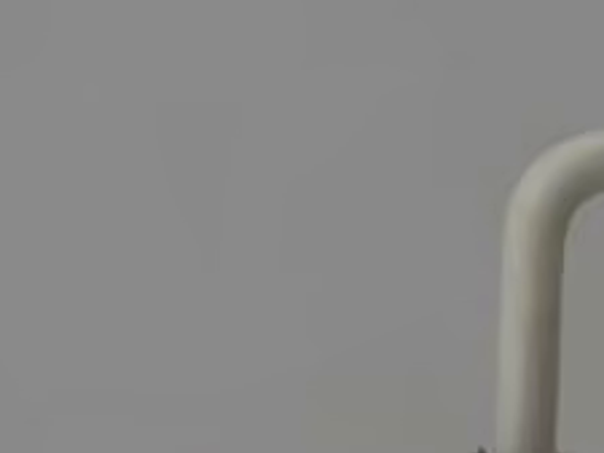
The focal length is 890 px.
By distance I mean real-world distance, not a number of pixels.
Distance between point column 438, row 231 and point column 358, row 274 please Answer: about 0.06 m
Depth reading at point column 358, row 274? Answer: about 0.54 m
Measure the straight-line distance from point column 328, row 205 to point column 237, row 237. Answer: about 0.06 m
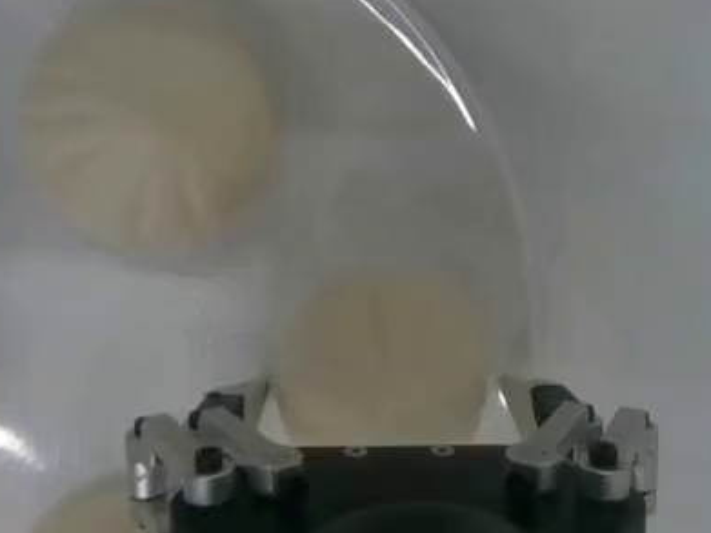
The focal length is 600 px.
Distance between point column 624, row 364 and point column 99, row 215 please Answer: about 0.23 m
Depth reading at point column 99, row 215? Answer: about 0.23 m
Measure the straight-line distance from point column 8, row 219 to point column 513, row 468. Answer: about 0.18 m
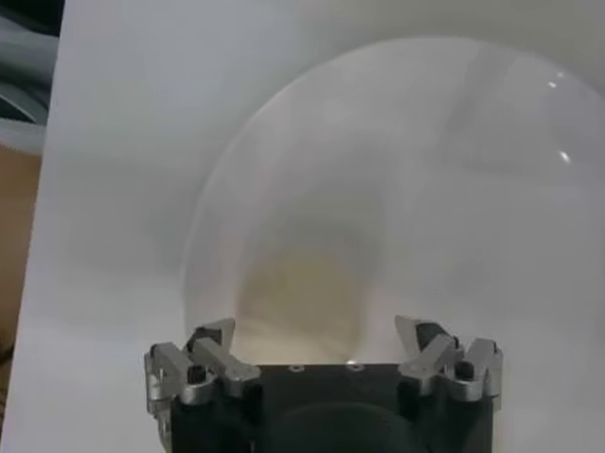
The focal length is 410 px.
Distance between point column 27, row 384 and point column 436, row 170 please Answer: about 0.31 m
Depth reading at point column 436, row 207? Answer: about 0.26 m
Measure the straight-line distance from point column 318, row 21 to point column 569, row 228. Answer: about 0.21 m
